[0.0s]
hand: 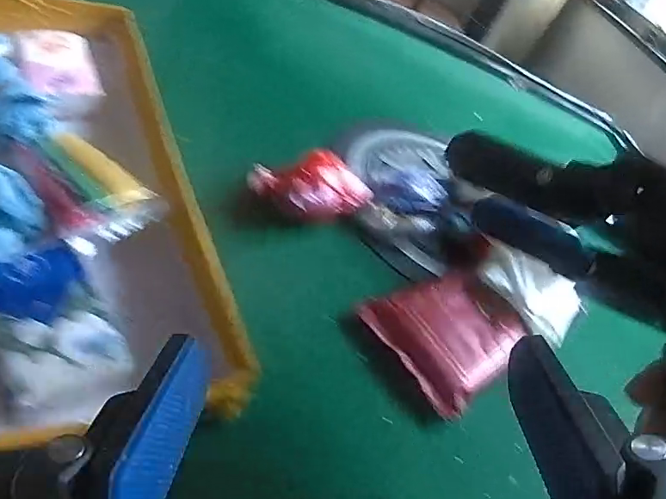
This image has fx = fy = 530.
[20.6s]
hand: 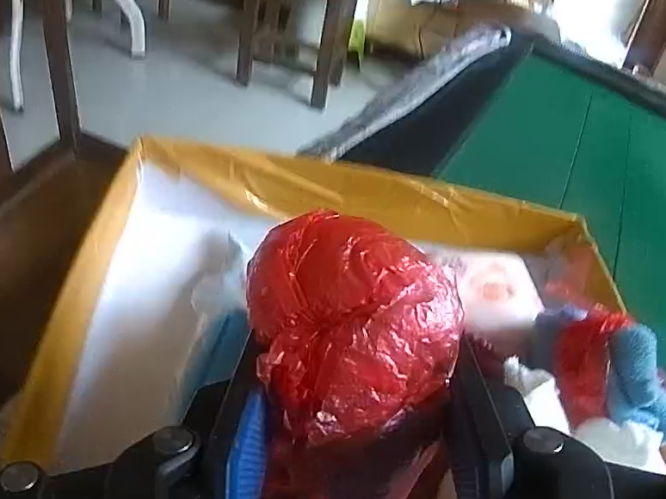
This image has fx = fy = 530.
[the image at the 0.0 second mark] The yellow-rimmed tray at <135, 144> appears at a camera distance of 0.286 m.
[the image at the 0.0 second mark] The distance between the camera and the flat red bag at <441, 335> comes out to 0.284 m.
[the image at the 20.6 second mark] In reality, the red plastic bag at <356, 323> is 0.042 m wide.
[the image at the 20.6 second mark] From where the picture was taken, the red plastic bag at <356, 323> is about 0.099 m away.
